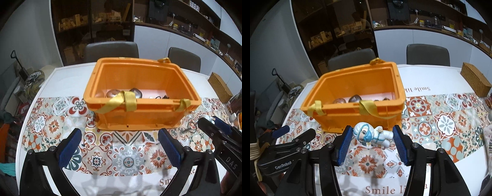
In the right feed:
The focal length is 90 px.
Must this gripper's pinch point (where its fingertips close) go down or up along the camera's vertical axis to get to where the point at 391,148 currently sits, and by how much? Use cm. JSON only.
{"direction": "down", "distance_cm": 9.6}

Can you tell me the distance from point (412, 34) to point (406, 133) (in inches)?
36.76

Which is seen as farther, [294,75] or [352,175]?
[294,75]

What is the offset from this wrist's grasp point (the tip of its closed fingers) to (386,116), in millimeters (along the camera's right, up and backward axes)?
(30, 8, -67)

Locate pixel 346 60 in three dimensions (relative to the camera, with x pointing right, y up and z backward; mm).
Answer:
(-187, 317, -615)

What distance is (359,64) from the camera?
62.5 cm

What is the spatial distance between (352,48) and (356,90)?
102.6cm

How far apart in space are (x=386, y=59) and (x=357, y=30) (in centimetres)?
47.8

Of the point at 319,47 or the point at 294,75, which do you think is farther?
the point at 294,75

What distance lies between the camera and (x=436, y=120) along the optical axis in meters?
0.27

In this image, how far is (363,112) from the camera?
7.27 inches

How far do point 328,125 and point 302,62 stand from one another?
164.1 centimetres

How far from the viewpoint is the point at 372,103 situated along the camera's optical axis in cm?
17.2

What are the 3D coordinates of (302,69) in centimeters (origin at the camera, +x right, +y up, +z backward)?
(-129.7, 64.9, -128.8)

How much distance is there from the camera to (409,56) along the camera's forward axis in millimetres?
525

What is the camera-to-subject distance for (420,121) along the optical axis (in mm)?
286

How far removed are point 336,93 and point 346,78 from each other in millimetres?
103

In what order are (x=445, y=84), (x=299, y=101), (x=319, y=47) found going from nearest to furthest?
(x=445, y=84)
(x=299, y=101)
(x=319, y=47)

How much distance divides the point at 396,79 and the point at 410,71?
0.35 m

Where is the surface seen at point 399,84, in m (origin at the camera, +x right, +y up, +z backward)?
(0.063, 0.044, -0.205)

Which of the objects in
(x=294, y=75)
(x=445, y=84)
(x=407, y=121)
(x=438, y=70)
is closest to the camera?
(x=407, y=121)

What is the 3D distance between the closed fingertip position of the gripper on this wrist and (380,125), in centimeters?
14.1

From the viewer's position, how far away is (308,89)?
0.60 metres

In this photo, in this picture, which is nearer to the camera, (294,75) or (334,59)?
(334,59)

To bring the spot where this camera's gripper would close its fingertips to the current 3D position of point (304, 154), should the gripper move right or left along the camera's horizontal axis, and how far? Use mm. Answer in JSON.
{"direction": "left", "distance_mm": 60}

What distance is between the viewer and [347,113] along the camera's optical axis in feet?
0.69

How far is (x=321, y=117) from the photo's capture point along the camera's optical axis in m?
0.25
